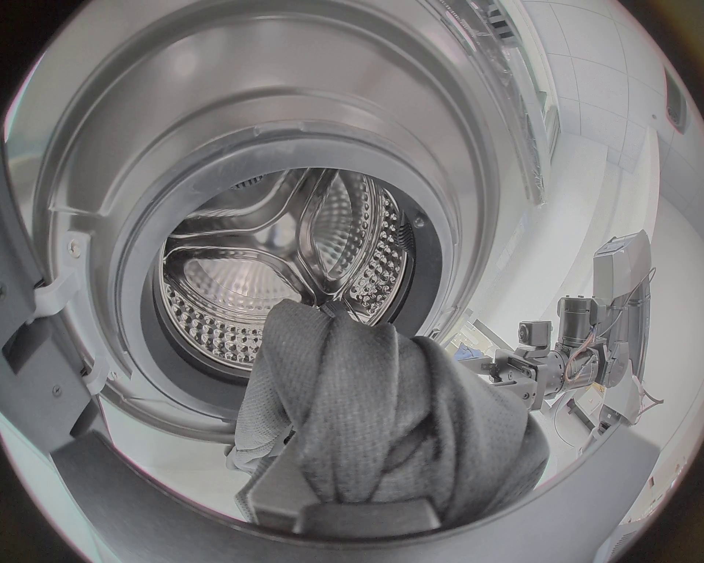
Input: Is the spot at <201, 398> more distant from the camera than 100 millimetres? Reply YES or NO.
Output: YES.
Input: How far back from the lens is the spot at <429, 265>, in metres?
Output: Estimated at 0.204 metres.
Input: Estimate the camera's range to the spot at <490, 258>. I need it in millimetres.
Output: 220 millimetres, roughly.
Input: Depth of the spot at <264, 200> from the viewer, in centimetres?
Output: Approximately 32.2 centimetres.
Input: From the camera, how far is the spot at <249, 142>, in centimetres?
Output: I'd estimate 6.5 centimetres.
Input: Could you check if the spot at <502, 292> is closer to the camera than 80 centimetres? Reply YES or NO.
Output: NO.
